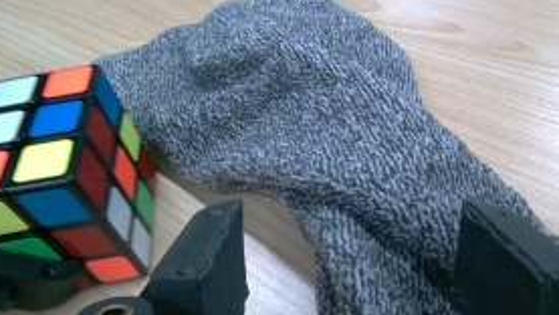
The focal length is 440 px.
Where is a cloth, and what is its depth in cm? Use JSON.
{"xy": [323, 116], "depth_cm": 15.4}
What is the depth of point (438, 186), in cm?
11.9
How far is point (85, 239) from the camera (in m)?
0.14
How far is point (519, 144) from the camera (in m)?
0.19
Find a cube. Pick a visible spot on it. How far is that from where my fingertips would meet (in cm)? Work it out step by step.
Where the fingertips would meet: pixel (350, 231), depth ≈ 11.2 cm
Cube: pixel (19, 166), depth ≈ 12.6 cm
Ahead = object depth - fingertip depth = 12.6 - 11.2 = 1.4 cm
Right of the fingertips ≈ -9.5 cm
Down from the fingertips ≈ -1.8 cm
Total distance = √(ahead² + right² + down²) = √(1.4² + (-9.5)² + (-1.8)²) = 9.8 cm
